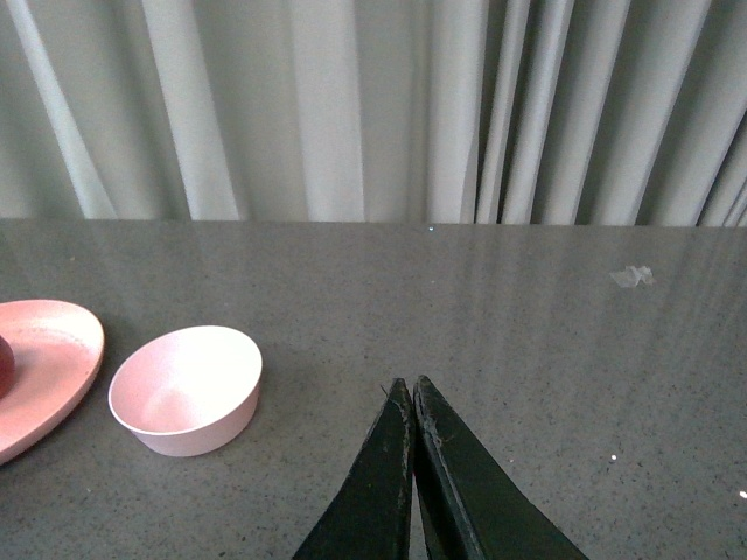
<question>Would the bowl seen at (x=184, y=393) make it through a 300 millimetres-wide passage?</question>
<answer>yes</answer>
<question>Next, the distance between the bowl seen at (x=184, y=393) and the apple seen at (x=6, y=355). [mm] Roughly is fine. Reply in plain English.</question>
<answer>About 170 millimetres.</answer>
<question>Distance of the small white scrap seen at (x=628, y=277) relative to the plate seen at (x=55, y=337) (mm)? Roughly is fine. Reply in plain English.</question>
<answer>I'd say 667 millimetres.</answer>
